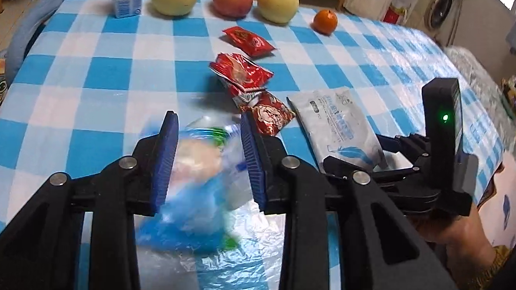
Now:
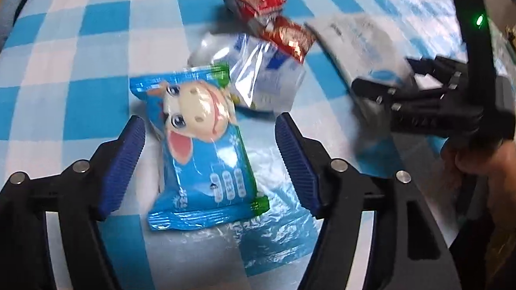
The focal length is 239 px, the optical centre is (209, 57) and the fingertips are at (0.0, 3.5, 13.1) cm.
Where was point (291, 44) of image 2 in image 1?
[266, 122]
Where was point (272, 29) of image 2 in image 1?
[253, 106]
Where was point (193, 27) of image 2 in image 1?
[185, 96]
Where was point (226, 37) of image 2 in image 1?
[211, 113]
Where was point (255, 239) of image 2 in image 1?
[212, 278]
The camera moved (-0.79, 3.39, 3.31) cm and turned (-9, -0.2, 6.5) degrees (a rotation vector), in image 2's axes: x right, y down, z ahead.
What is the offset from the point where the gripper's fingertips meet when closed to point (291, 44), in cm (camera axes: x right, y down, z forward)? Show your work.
In image 1: (266, 122)
Lens distortion: too large to triangulate
Estimated depth ≈ 20.4 cm
Right of the camera ≈ 7.3 cm
Down from the camera ≈ -1.2 cm
From the fingertips = (right, down, depth) - fingertips = (7.3, -1.2, 20.4) - (0.0, 3.5, 13.1) = (7.3, -4.7, 7.3) cm
Is that point where the fingertips would close? no
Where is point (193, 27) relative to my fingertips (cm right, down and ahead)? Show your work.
In image 1: (185, 96)
Lens distortion: small
Corrected for the turn = (185, 96) rotated by (9, 0.2, -6.5) degrees = (189, 61)
Shift in y = 61 - 27 = 34 px
Pixels from centre = 61 - 57 = 4 px
Depth = (focal length · move down - pixels from centre · move ahead) / shift = (239 · 3.39 - 4 · 3.31) / 34 = (810.21 - 13.24) / 34 = 796.97 / 34 = 23.4 cm
Right of the camera = (x - centre x) · depth / focal length = (193 - 209) · 23.4 / 239 = -1.6 cm
Down from the camera = (y - centre y) · depth / focal length = (27 - 57) · 23.4 / 239 = -2.9 cm
From the fingertips = (right, down, depth) - fingertips = (-1.6, -2.9, 23.4) - (0.0, 3.5, 13.1) = (-1.6, -6.4, 10.3) cm
Is that point where the fingertips would close? no
